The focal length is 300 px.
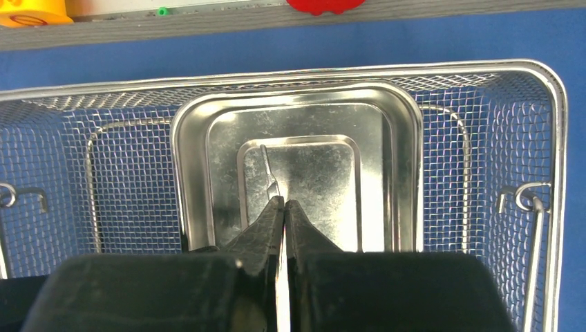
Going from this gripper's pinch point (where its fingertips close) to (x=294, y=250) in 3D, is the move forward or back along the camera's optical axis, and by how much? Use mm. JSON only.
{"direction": "back", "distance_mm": 67}

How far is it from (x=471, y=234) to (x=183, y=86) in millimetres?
231

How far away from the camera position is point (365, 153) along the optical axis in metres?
0.227

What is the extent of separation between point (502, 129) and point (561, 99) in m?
0.049

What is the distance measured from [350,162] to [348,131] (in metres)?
0.024

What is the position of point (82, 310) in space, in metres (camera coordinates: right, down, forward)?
(-0.021, 0.014, 0.030)

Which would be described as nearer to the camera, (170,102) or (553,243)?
(553,243)

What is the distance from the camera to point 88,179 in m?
0.253

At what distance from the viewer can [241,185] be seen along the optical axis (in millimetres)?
239

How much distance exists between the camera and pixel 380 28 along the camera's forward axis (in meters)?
0.220

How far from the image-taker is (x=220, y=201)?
0.793 feet

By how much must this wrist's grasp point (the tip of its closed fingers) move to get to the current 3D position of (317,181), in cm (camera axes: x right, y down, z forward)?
(2.5, -0.9, 8.4)

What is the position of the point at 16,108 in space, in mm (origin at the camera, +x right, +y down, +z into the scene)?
(-182, -41, 198)

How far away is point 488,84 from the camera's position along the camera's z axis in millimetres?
193

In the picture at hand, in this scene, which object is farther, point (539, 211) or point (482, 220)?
point (482, 220)

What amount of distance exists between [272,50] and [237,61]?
0.029 m

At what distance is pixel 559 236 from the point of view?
0.160 metres

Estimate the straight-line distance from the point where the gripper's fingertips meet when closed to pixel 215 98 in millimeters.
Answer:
87

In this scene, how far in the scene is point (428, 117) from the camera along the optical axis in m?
0.223

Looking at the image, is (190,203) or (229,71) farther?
(229,71)

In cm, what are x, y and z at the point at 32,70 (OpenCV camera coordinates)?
(-21.6, -8.3, 24.9)

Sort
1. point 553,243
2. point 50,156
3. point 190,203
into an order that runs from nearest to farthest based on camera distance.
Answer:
point 553,243 < point 190,203 < point 50,156

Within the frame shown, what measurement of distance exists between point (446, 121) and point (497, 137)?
0.034 metres

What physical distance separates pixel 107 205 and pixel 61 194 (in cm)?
3.4

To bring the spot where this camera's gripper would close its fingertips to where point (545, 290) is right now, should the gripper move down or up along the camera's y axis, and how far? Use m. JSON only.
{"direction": "down", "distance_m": 0.049}

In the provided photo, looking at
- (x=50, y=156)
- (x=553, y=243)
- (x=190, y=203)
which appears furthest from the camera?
(x=50, y=156)

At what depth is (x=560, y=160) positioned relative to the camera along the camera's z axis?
155mm
